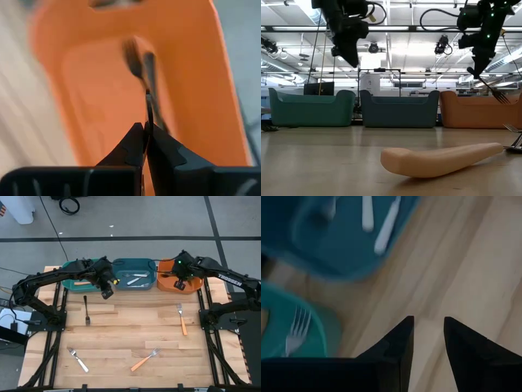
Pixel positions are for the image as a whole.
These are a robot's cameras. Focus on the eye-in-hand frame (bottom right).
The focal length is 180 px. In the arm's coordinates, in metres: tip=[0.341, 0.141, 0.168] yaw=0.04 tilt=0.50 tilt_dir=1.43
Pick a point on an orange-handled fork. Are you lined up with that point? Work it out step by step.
Orange-handled fork: pixel (295, 331)
Spot straight below the gripper: (412, 323)
Offset right in the picture ≈ -0.176 m
Offset up in the picture ≈ -0.012 m
Picture right, in the arm's axes = (cos(yaw), sin(yaw)) = (cos(0.04), sin(0.04)) = (0.999, 0.040)
Picture up, in the arm's axes = (-sin(yaw), cos(yaw)) = (-0.040, 0.999)
Move = offset right · picture right + offset up · picture up = -0.176 · (0.999, 0.040) + (-0.012) · (-0.040, 0.999) = (-0.175, -0.019) m
Target = tip + move = (0.341, 0.141) + (-0.175, -0.019) = (0.166, 0.122) m
Length of the move = √((-0.175)² + (-0.019)²) = 0.176 m
Lined up (within 0.02 m)? 0.176 ≥ 0.02, so no
